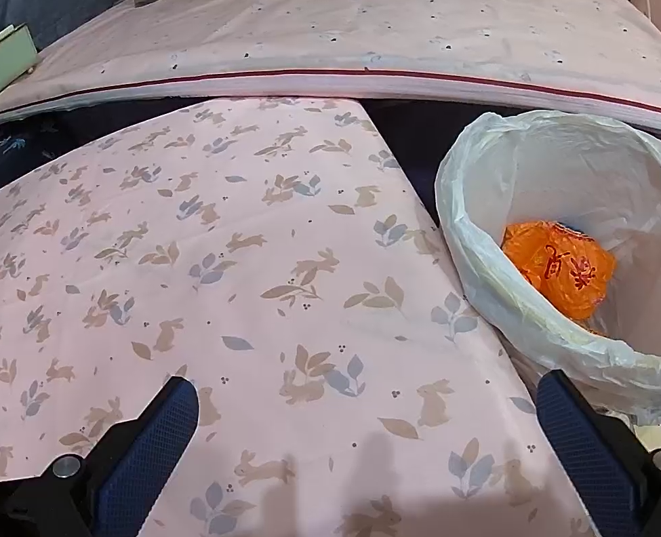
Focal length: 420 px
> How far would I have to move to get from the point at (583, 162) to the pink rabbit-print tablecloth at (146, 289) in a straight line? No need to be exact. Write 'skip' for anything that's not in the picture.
Approx. 384 millimeters.
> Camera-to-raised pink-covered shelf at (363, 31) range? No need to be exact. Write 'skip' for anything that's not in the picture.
Approx. 432 millimeters.
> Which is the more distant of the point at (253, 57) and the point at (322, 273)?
The point at (253, 57).
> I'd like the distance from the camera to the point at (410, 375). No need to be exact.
Approx. 207 millimeters.
